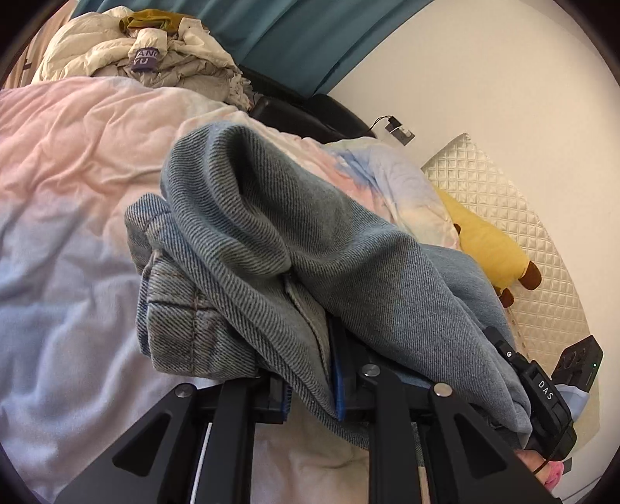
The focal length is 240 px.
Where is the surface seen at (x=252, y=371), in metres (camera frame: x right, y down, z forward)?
(-0.020, 0.038, 0.076)

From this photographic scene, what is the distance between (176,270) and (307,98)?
1673 millimetres

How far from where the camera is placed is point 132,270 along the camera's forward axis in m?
0.159

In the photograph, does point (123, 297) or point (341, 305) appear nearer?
point (341, 305)

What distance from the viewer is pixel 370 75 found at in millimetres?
1096

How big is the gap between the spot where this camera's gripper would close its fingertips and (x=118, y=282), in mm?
155

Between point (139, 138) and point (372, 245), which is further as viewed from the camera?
point (139, 138)

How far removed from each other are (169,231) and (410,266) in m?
0.091

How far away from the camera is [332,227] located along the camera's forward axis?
88 mm

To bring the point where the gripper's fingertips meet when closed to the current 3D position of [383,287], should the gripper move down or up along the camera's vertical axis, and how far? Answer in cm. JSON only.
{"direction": "up", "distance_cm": 2.6}

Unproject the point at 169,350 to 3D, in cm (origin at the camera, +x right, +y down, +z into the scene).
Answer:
(-4.7, 2.9, 6.6)

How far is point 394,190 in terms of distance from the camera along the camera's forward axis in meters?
0.602

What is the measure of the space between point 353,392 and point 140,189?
0.823 ft

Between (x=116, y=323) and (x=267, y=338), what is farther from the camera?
(x=116, y=323)

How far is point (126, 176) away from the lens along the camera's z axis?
0.179 metres

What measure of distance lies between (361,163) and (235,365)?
2.352 feet

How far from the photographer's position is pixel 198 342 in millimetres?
71

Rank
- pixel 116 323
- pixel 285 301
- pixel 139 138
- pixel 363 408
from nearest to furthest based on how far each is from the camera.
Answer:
pixel 363 408 < pixel 285 301 < pixel 116 323 < pixel 139 138

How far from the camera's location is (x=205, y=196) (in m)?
0.071

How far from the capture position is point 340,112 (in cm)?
118.5

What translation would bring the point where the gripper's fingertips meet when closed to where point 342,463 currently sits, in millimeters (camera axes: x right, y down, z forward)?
(34, 167, 46)

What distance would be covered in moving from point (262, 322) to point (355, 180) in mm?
638

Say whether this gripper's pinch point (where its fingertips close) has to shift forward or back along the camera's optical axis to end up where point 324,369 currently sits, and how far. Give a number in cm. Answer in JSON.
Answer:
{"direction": "back", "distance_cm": 4.7}

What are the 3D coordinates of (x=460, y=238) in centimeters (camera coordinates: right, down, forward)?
(45.2, -7.8, 60.0)

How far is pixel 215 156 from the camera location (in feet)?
0.214

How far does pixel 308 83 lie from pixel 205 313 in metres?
1.645

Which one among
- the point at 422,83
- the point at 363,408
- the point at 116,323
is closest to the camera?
the point at 363,408
